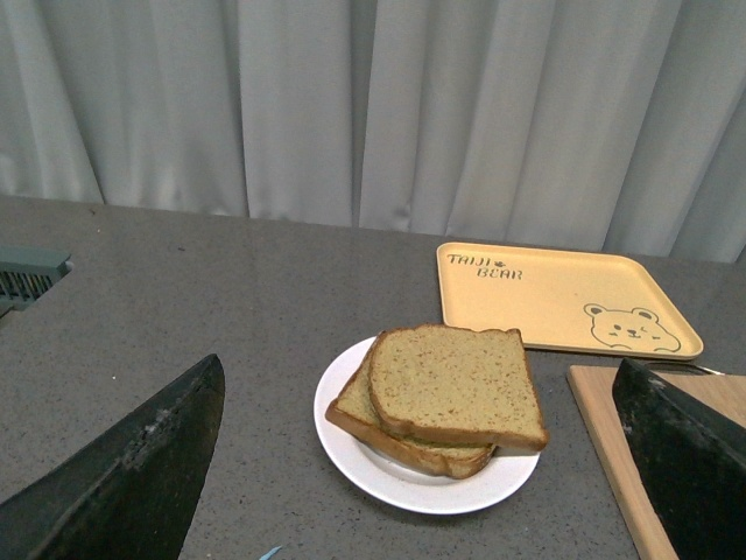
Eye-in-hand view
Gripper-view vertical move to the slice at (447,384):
down
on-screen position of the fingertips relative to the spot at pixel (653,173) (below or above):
below
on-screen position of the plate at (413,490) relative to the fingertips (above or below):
below
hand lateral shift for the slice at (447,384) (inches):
2 to the right
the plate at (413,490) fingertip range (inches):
11
